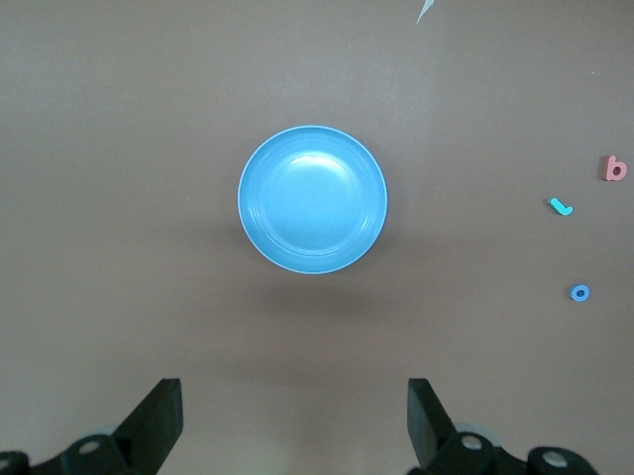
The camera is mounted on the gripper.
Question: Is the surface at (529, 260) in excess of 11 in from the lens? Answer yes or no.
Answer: Yes

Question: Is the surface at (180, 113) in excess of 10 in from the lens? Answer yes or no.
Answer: Yes

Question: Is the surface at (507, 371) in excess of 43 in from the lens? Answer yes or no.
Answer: No

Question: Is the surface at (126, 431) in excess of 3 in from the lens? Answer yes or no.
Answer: Yes

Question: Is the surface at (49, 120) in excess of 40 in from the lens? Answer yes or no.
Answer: No

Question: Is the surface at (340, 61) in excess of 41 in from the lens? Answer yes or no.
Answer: No

